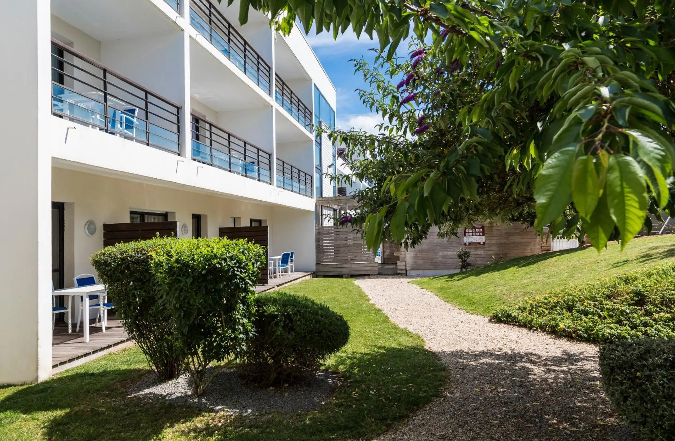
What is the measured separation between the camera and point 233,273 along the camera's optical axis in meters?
4.38

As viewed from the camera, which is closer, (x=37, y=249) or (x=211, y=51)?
(x=37, y=249)

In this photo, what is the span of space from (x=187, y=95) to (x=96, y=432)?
6992 mm

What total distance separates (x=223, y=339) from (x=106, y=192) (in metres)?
6.36

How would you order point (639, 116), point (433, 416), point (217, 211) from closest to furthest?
1. point (639, 116)
2. point (433, 416)
3. point (217, 211)

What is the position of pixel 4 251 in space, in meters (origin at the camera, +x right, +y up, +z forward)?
(-4.06, -0.38, 5.40)

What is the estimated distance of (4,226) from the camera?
540cm

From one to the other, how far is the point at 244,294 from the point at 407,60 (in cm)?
356

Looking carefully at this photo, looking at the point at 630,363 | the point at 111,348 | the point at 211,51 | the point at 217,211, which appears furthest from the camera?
the point at 217,211

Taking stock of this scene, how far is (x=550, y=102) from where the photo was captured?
3.36 metres

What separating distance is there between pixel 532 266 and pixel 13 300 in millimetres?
13241

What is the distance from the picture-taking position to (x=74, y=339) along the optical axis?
710 centimetres

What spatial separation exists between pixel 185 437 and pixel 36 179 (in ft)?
11.9

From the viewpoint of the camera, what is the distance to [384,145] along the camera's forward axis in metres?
5.73

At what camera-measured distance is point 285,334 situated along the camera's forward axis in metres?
4.59

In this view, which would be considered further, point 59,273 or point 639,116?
point 59,273

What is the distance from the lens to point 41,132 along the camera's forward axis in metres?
5.40

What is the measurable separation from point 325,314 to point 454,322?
493 cm

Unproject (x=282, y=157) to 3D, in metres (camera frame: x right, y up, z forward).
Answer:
(-2.53, 2.91, 20.44)

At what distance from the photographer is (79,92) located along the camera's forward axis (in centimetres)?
870

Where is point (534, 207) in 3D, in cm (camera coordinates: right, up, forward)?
(209, 14, 472)

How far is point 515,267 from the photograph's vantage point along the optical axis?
47.6 ft

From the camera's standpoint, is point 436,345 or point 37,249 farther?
point 436,345
